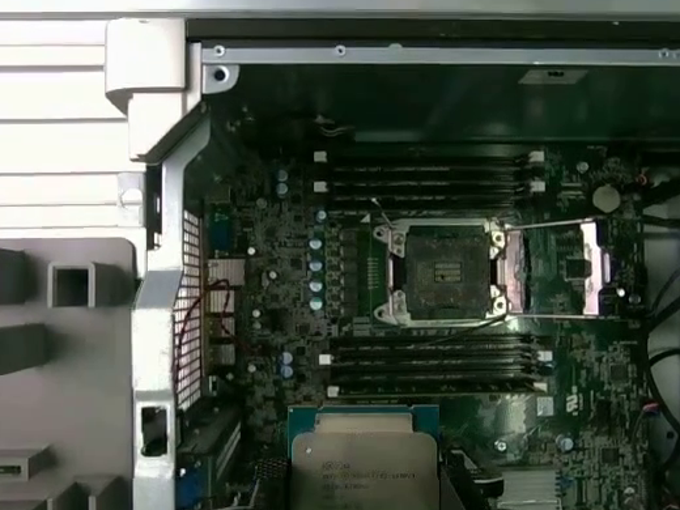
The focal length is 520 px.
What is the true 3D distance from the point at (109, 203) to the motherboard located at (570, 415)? 36.3 centimeters.
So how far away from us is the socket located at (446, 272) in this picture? 36.1 centimeters.
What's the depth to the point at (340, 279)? 35.7 centimeters.
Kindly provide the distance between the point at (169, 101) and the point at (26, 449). 28.3 centimeters.
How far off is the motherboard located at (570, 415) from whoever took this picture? 36.0 centimeters.
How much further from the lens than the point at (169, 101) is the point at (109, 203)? 16.4 centimeters.
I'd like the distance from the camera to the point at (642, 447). 36.1 centimeters.
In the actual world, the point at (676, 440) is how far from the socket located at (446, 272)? 20.2 centimeters.
